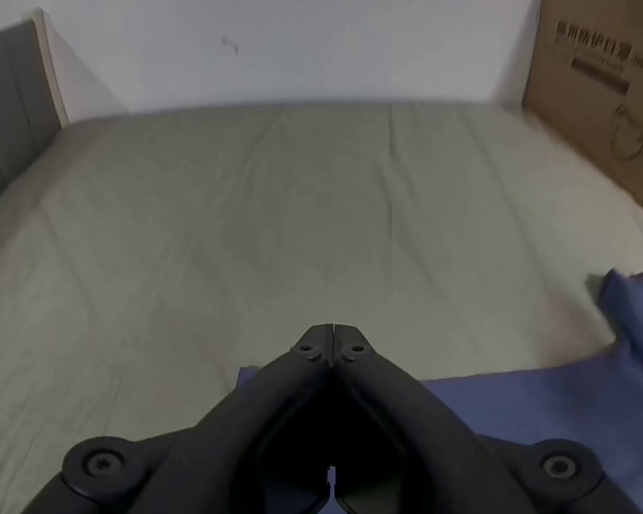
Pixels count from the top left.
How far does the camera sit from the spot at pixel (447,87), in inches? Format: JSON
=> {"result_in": 33.4}
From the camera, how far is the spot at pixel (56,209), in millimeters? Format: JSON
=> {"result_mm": 502}
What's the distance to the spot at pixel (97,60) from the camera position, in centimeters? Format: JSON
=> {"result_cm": 69.5}
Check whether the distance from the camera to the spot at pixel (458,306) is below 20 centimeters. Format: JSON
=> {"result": false}
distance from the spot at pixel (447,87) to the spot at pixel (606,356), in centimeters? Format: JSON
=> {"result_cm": 83.9}
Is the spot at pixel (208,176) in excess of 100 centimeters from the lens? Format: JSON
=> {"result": false}
